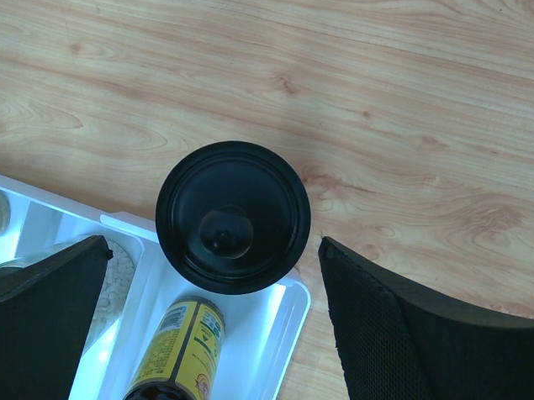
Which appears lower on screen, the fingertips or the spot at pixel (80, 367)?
The spot at pixel (80, 367) is lower in the photo.
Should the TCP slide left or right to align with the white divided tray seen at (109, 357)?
It's left for the white divided tray.
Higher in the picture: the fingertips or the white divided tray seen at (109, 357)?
In the picture, the fingertips appear higher than the white divided tray seen at (109, 357).
